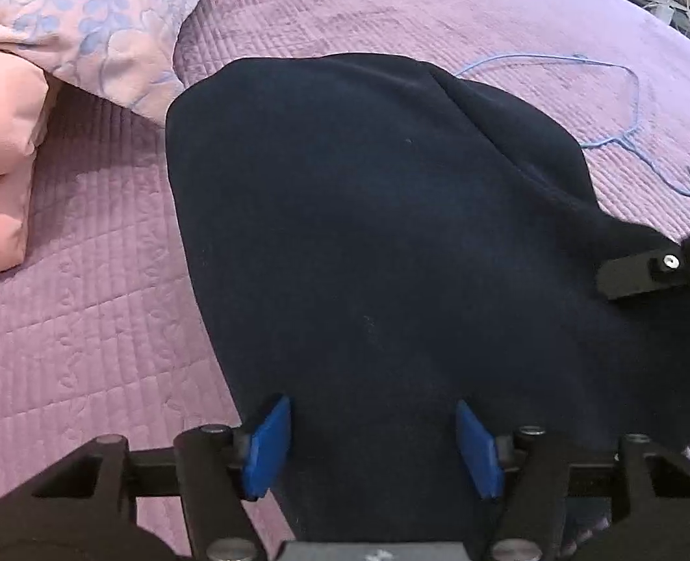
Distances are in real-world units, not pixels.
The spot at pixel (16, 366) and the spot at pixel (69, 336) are 4.7cm apart.
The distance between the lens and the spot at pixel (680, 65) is 62.7cm.
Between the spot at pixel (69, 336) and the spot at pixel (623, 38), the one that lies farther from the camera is the spot at pixel (623, 38).
